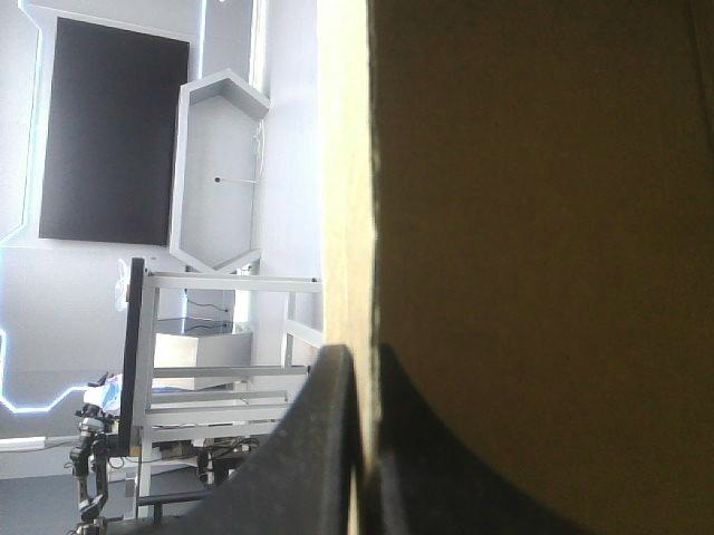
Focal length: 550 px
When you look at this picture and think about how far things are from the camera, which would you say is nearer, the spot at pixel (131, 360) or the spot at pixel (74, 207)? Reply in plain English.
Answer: The spot at pixel (131, 360) is the nearer one.
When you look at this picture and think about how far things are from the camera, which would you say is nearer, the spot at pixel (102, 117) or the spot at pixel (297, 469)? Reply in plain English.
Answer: The spot at pixel (297, 469) is the nearer one.
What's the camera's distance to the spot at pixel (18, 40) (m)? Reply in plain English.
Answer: 3.81 meters, roughly.
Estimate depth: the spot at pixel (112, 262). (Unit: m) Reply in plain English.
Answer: 3.80 meters or so.
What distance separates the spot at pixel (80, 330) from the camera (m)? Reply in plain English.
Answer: I'd say 3.69 meters.
